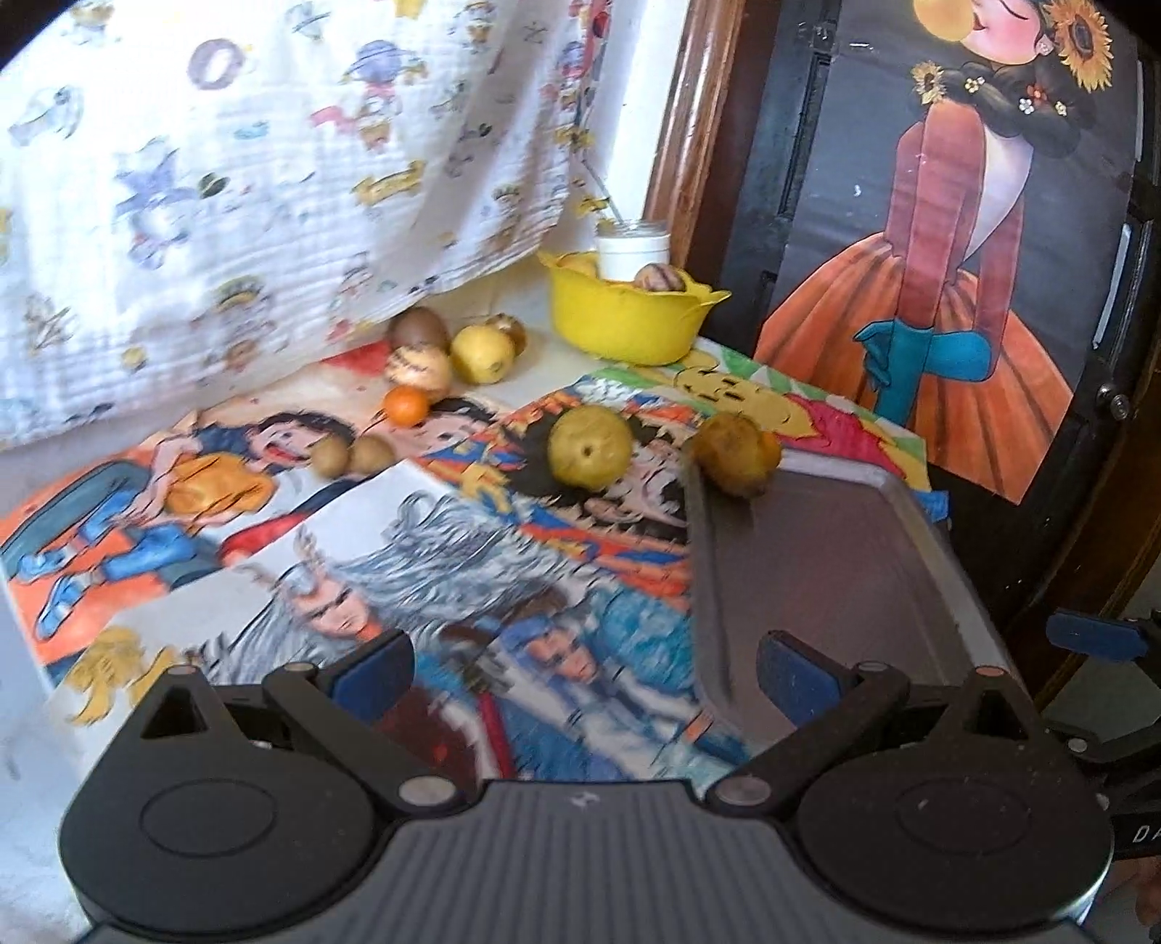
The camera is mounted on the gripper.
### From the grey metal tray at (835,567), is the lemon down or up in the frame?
up

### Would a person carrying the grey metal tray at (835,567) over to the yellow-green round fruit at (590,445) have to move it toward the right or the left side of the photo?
left

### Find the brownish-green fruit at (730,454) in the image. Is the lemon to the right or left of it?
left

